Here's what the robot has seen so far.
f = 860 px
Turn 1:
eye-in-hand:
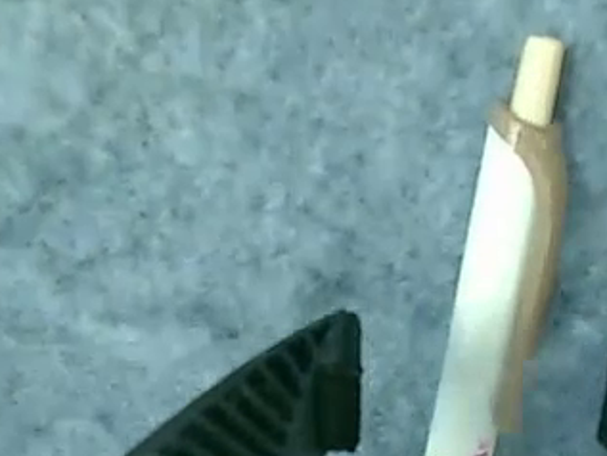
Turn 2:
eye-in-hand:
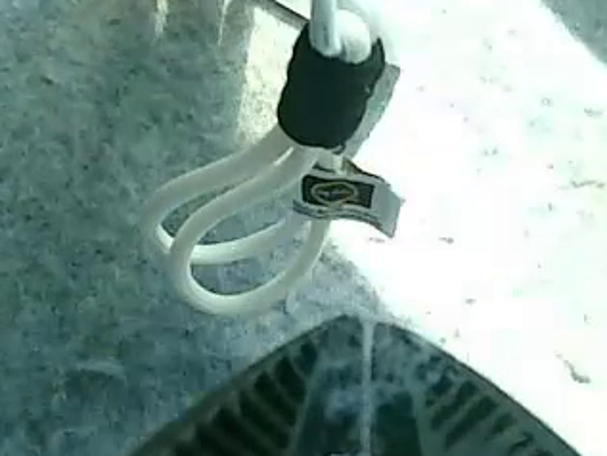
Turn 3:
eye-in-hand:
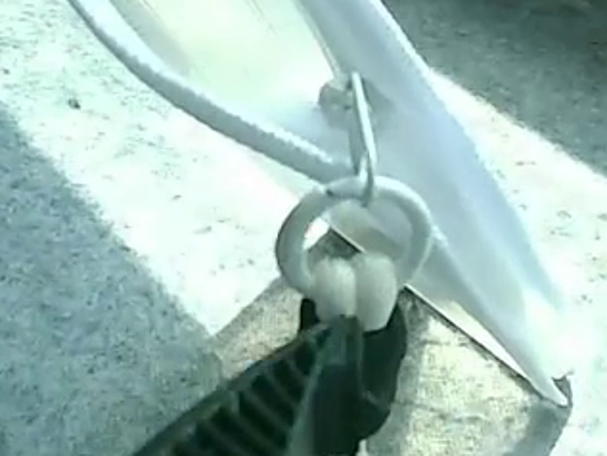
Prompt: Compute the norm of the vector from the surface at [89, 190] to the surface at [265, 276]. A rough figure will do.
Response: About 3 in

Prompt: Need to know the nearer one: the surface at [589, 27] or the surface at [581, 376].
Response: The surface at [581, 376]

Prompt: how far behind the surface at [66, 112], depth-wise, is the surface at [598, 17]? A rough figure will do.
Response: About 3 in

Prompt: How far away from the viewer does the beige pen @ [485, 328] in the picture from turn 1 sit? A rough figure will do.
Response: About 5 in

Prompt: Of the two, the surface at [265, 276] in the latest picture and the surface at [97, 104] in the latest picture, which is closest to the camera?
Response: The surface at [265, 276] in the latest picture

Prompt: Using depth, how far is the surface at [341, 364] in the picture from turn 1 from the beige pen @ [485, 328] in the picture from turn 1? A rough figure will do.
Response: About 1 in

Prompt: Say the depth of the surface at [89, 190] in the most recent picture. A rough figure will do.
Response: About 14 in

